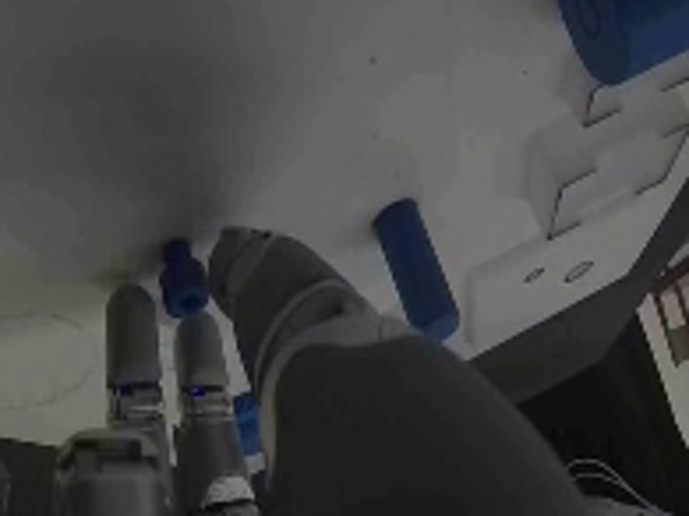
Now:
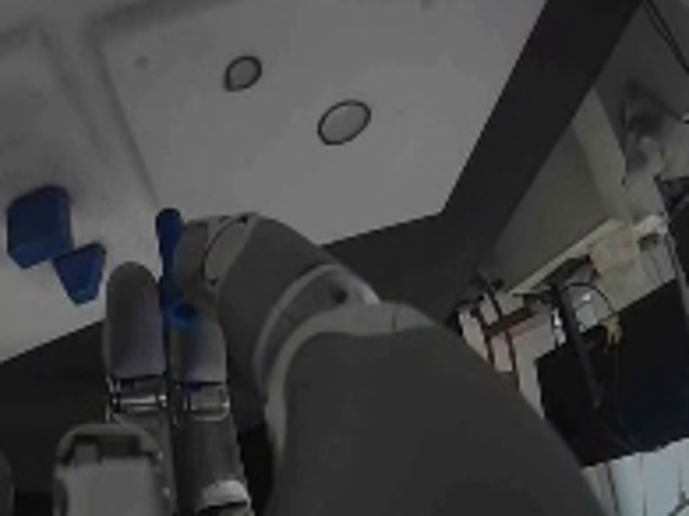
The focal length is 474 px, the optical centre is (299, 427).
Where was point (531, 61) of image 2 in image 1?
[681, 194]
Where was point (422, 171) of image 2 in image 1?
[615, 263]
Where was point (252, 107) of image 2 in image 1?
[533, 280]
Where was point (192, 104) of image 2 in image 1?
[505, 289]
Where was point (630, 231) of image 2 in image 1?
out of view
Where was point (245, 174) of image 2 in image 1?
[520, 305]
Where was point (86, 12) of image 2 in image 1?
[467, 269]
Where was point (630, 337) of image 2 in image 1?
out of view
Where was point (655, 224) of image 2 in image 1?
out of view
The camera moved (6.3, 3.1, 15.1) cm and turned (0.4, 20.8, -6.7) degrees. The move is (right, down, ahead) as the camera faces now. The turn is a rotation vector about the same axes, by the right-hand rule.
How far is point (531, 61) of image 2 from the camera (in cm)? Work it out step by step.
Match in image 1: (681, 194)
Lens distortion: too large to triangulate
Depth ≈ 17.1 cm
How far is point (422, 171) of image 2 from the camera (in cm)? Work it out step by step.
Match in image 1: (615, 263)
Lens distortion: too large to triangulate
Depth ≈ 23.0 cm
